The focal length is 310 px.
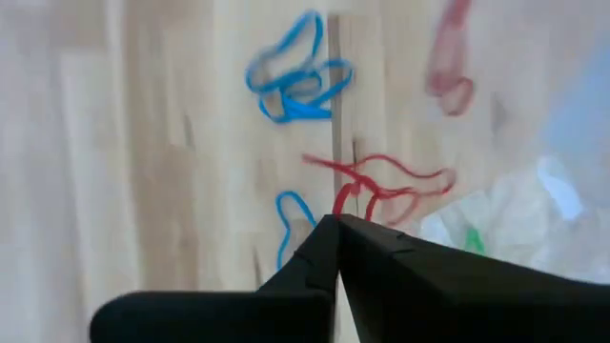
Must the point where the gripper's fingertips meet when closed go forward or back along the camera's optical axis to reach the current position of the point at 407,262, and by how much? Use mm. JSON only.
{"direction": "back", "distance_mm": 52}

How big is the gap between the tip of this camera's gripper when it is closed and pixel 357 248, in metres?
0.029

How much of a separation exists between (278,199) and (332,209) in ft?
0.147

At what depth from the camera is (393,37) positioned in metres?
0.245

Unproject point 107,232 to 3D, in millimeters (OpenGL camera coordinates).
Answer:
(-170, -51, -261)

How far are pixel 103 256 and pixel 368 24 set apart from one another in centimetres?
29.4

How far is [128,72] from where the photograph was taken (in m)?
0.251

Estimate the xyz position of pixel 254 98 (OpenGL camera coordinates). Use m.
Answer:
(-0.042, 0.061, -0.250)

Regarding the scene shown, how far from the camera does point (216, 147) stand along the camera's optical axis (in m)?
0.254

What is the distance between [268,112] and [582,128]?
0.256 m

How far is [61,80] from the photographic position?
9.92 inches

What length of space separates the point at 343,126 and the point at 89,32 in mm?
221

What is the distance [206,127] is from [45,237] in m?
0.170

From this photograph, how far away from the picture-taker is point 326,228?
0.091 m

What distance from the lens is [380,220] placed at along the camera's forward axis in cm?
25.7

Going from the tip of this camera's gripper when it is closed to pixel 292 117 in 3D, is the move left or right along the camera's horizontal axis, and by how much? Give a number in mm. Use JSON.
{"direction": "left", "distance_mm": 22}

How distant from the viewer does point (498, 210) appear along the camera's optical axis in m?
0.254

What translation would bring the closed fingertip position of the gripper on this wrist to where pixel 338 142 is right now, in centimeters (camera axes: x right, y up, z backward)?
(1.6, 4.4, -14.3)

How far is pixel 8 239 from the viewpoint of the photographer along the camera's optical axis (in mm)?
262

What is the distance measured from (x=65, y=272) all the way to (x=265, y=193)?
187mm

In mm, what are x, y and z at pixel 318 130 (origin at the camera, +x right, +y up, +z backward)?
(10, 35, -251)

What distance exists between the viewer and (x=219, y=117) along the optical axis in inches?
9.93
